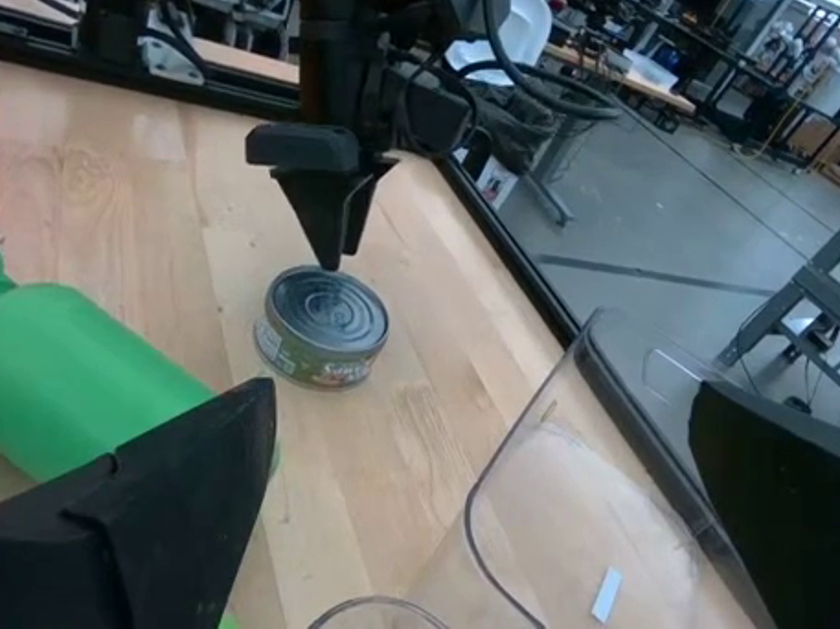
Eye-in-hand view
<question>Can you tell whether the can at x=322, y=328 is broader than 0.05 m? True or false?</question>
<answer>true</answer>
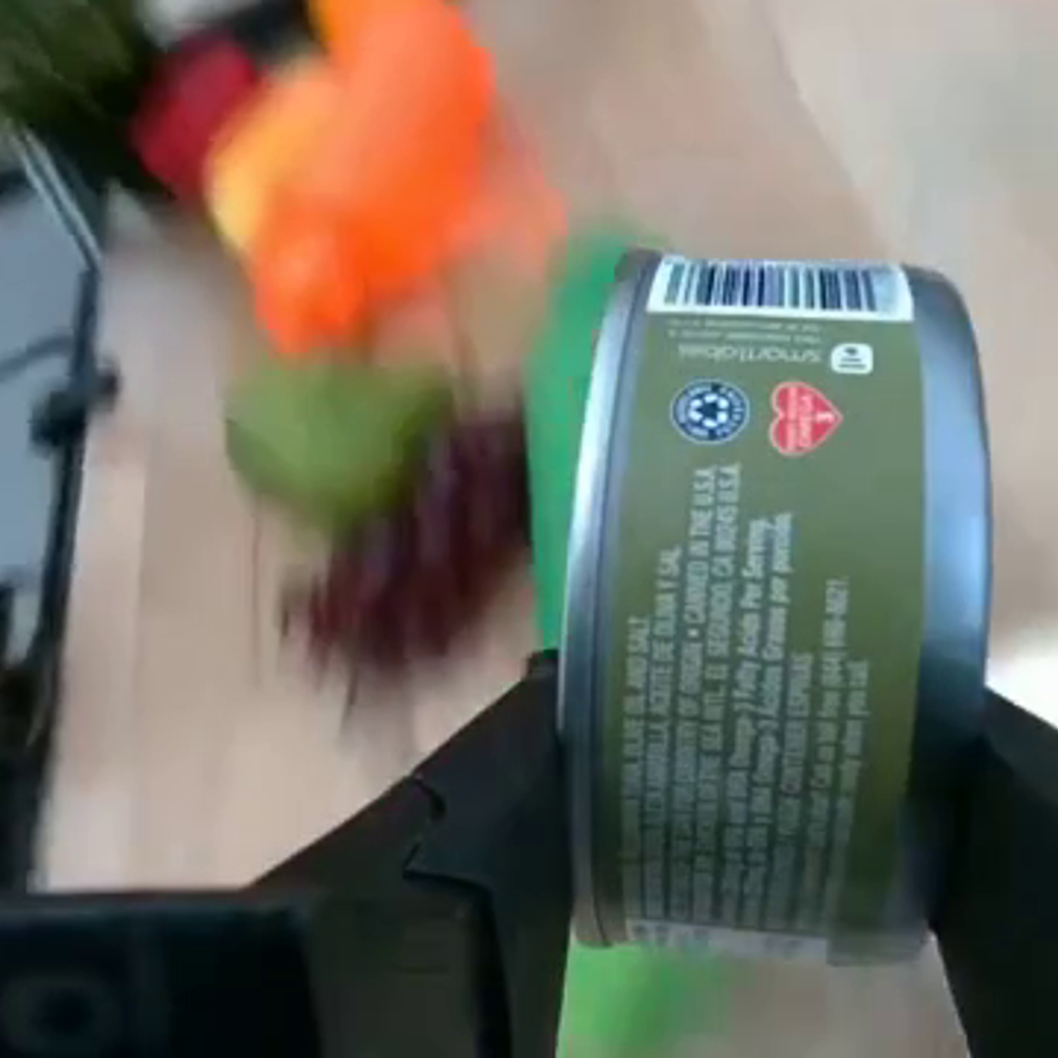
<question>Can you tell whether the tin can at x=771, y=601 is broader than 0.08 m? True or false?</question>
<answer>false</answer>
